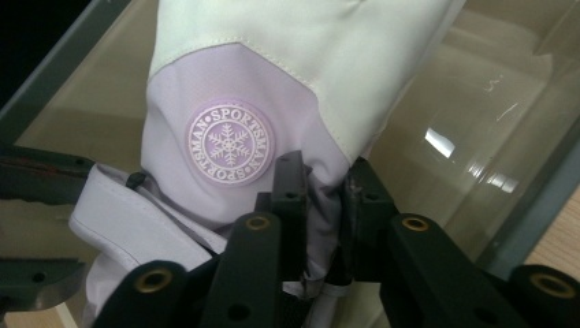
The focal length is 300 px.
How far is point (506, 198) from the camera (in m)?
0.138
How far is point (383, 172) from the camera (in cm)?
16.0
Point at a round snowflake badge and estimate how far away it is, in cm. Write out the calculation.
Location: (230, 140)
Endpoints: (188, 144), (272, 144)
Span in pixels = 272 − 188 = 84 px
Physical span ≈ 2.5 cm
Depth = focal length × physical span ÷ span in pixels = 300 × 2.5 ÷ 84 = 8.9 cm
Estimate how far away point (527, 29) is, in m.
0.157
